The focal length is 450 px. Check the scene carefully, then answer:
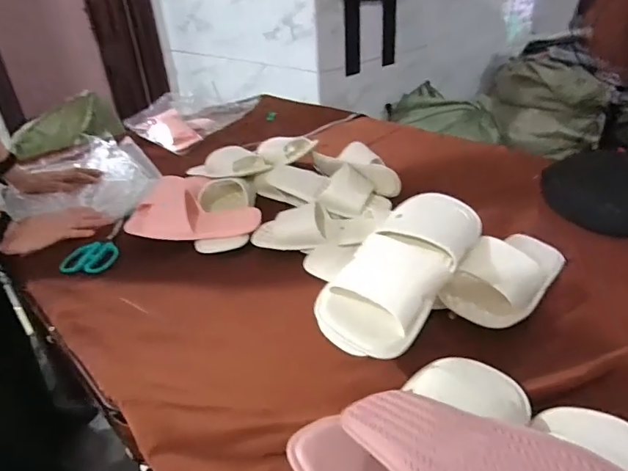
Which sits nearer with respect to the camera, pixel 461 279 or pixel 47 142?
pixel 461 279

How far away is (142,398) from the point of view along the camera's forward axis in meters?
0.488

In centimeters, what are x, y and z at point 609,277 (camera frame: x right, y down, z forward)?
(42.0, 6.0, 63.6)

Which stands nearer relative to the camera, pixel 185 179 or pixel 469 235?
pixel 469 235

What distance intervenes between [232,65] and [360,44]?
2.529 ft

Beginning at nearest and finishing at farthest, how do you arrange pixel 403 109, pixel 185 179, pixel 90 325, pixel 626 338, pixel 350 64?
pixel 626 338, pixel 90 325, pixel 185 179, pixel 350 64, pixel 403 109

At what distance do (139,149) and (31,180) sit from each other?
0.836 ft

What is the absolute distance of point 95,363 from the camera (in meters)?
0.537

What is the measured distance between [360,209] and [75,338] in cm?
49.1

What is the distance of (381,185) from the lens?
32.84 inches

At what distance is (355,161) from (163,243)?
384mm

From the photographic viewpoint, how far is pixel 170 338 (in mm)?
597

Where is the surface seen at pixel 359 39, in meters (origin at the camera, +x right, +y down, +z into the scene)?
(0.215, -0.933, 2.123)

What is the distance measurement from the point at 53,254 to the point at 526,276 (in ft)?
2.446

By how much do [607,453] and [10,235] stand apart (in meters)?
0.891

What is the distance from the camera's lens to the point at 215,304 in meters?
0.649

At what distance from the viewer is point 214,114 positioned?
1.375 m

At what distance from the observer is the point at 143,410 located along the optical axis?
463mm

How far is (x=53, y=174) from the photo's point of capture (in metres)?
1.060

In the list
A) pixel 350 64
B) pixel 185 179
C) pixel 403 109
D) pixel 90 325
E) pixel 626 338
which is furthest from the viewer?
pixel 403 109

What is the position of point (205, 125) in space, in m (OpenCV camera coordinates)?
(-0.316, -0.321, 1.306)

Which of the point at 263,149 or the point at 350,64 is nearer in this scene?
the point at 263,149

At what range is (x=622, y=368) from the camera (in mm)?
499
